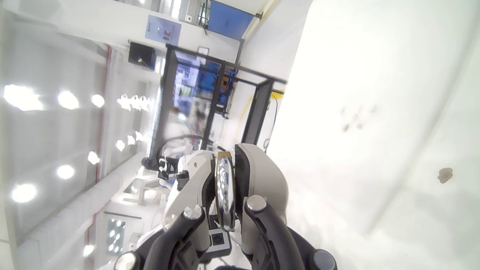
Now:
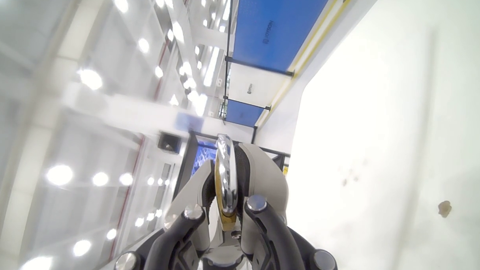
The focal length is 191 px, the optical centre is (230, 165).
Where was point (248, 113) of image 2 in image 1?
[234, 21]
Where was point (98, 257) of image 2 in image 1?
[84, 180]
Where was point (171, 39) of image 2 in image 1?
out of view
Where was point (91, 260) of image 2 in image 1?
[78, 183]
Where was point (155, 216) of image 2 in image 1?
[136, 140]
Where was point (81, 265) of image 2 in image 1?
[68, 187]
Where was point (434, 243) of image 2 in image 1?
[425, 204]
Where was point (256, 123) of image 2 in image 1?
[243, 35]
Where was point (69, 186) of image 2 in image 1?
[35, 110]
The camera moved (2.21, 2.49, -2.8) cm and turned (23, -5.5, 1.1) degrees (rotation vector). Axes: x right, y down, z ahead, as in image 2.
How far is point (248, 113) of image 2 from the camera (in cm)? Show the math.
In image 1: (234, 21)
Lens distortion: too large to triangulate
Estimated depth ≈ 470.8 cm
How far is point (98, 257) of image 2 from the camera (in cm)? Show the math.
In image 1: (84, 180)
Lens distortion: too large to triangulate
Estimated depth ≈ 378.6 cm
